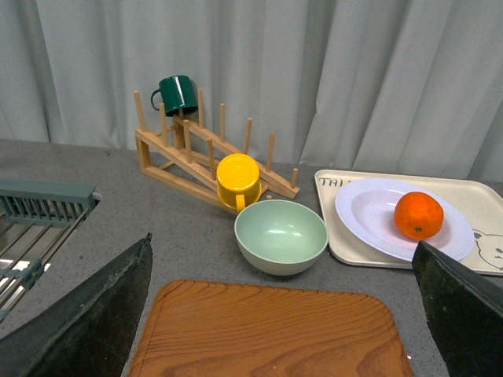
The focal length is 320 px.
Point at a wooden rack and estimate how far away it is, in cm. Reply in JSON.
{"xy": [178, 133], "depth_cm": 67.8}
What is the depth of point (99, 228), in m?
0.53
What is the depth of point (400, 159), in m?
0.72
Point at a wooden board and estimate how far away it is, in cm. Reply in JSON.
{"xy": [208, 329], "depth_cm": 37.1}
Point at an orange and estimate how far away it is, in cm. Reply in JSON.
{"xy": [418, 215], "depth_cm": 50.3}
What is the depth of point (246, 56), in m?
0.62
